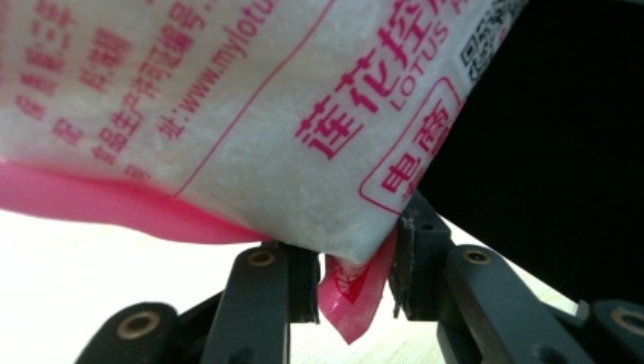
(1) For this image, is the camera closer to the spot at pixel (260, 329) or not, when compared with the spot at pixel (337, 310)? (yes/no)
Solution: Yes
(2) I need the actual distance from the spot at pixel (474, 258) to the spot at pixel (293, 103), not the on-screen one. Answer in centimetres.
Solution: It comes to 5.2 centimetres.
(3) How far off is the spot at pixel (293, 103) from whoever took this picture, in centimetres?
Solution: I'd estimate 5.6 centimetres.
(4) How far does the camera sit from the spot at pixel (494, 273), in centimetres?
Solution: It's 6.7 centimetres away.
